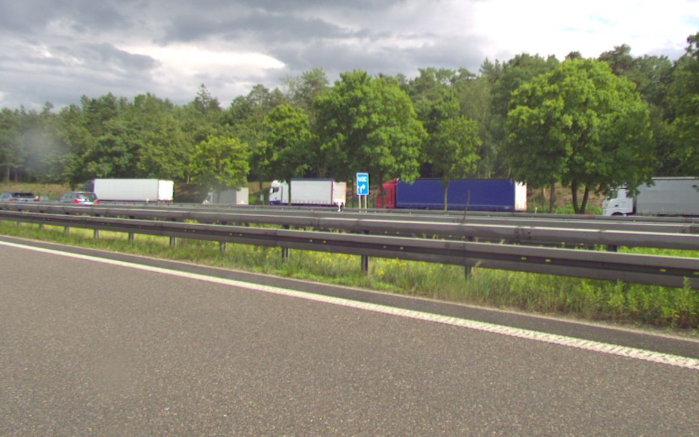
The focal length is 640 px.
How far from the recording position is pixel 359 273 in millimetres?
9477

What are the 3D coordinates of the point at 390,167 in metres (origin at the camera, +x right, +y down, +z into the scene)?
(3.13, -3.76, 48.16)

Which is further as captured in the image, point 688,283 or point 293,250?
point 293,250

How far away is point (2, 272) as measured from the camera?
38.8ft

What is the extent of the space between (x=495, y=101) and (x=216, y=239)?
62643mm

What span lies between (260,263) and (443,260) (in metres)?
4.04

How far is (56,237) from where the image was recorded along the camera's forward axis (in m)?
18.0

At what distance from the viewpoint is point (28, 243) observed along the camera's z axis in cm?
1809

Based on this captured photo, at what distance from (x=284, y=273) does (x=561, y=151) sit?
100ft

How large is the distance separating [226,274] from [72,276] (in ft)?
8.05

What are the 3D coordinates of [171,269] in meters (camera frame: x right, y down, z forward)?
(-3.40, 0.95, 12.68)

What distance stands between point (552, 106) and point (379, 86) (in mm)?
17165

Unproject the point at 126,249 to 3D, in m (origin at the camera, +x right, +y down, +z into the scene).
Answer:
(-4.94, 0.65, 14.68)

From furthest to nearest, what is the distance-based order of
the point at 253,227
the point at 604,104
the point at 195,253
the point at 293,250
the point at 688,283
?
1. the point at 604,104
2. the point at 253,227
3. the point at 195,253
4. the point at 293,250
5. the point at 688,283

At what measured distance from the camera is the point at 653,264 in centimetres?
650

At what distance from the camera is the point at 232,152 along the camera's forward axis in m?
65.3

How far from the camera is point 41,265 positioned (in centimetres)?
1270

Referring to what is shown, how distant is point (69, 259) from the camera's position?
14.1 m

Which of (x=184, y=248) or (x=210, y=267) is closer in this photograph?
(x=210, y=267)

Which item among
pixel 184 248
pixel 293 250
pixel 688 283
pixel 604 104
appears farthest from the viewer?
pixel 604 104

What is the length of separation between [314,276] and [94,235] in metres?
11.5

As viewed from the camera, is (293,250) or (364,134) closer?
(293,250)

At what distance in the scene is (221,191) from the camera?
68.3 m
